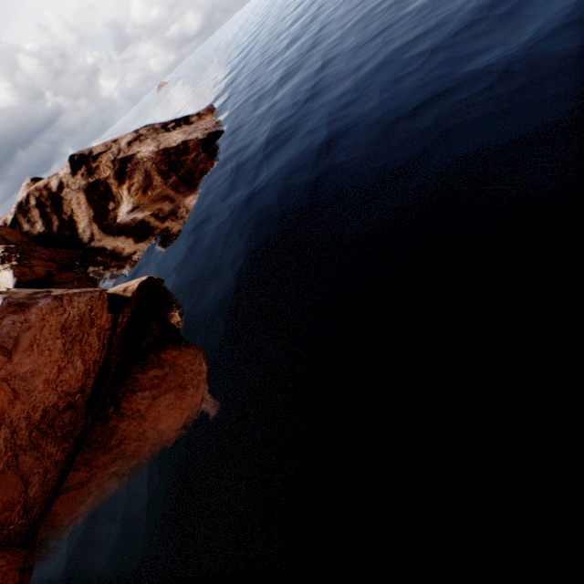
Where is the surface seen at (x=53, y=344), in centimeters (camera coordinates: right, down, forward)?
(-1245, 274, 1523)

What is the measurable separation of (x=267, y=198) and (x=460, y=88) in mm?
14029

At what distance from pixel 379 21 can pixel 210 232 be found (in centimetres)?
3255

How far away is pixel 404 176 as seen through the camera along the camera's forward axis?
619 inches

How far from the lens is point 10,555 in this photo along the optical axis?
43.9 ft

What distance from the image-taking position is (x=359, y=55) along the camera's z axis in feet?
101

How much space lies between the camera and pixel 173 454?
43.0 feet

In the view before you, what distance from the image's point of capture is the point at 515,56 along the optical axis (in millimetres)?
16625

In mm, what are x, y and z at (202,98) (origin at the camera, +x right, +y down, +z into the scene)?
(-23528, -50759, 76438)

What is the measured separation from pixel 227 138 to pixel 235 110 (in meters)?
10.6

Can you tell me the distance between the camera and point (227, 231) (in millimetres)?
23266

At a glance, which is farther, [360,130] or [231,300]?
[360,130]

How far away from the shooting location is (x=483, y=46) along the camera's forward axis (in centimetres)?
1908

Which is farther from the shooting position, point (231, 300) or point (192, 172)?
point (192, 172)

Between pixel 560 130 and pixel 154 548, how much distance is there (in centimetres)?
2318

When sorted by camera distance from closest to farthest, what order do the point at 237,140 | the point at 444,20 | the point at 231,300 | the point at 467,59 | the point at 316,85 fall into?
the point at 231,300 < the point at 467,59 < the point at 444,20 < the point at 316,85 < the point at 237,140

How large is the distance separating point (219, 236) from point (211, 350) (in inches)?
428

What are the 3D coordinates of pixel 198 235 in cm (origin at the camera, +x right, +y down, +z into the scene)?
(-829, -497, 2588)

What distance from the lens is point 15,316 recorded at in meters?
14.4

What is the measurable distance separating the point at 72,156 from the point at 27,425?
4197 centimetres

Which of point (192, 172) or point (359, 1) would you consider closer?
point (192, 172)

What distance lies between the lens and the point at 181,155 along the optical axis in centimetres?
4109

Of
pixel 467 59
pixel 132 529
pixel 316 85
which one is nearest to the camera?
pixel 132 529
